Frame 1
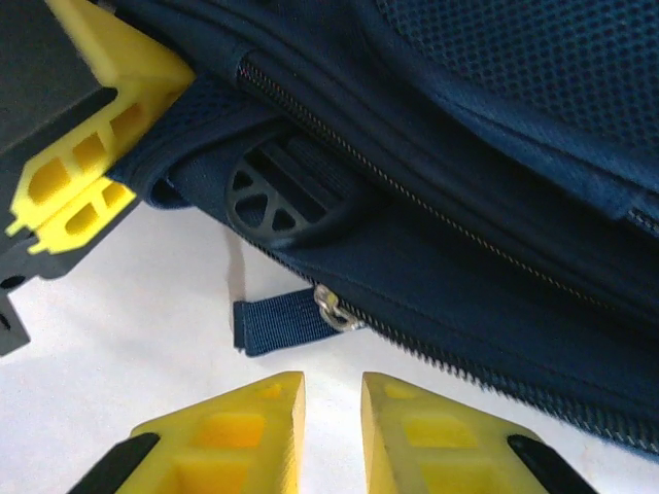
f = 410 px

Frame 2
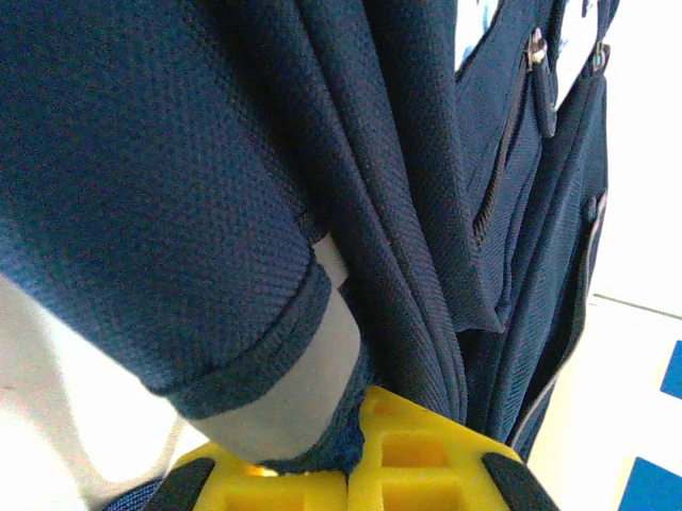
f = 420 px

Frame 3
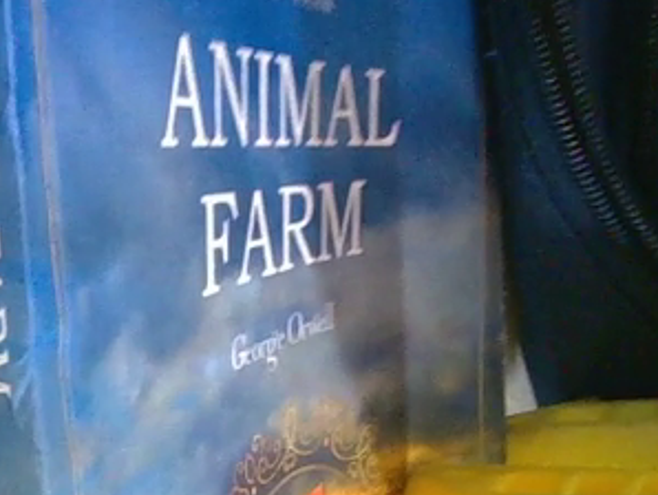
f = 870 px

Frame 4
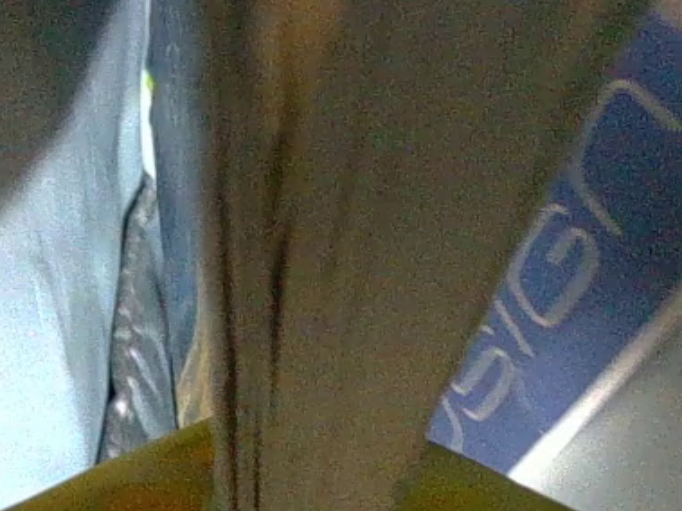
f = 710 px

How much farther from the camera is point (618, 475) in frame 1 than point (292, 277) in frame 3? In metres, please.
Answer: 0.028 m
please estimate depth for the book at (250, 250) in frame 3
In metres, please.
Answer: ~0.112 m
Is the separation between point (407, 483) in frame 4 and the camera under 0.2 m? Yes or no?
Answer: yes
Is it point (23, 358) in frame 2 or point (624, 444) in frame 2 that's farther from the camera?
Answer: point (624, 444) in frame 2
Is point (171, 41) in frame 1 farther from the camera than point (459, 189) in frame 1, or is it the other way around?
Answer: point (171, 41) in frame 1
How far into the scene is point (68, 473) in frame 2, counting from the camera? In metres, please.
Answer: ~0.139 m
